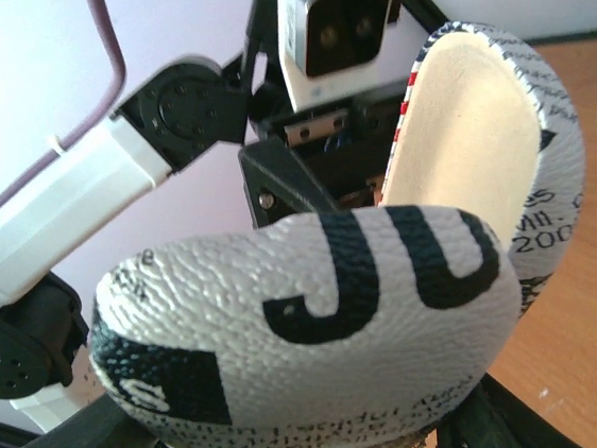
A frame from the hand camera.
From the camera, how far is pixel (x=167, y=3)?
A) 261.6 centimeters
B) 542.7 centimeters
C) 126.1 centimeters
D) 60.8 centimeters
D
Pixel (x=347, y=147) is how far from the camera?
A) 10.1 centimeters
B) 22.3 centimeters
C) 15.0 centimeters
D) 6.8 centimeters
B
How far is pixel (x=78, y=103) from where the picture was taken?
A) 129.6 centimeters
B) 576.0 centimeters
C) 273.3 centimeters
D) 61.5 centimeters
D
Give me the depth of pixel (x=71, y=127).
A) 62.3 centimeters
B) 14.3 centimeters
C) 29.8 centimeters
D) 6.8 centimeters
A
